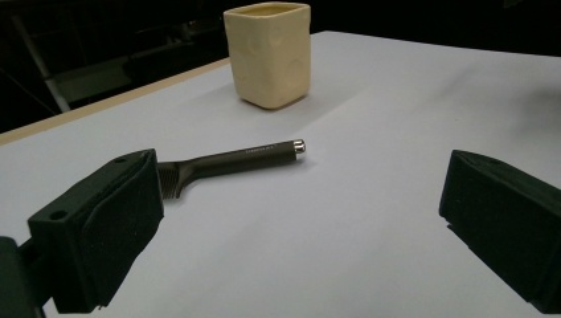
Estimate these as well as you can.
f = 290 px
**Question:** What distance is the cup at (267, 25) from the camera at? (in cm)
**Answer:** 30

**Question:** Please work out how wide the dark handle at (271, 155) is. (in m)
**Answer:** 0.02

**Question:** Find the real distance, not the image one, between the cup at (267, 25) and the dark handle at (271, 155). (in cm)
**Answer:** 14

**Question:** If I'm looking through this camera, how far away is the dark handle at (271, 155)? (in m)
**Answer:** 0.26

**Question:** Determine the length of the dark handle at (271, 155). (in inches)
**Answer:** 4

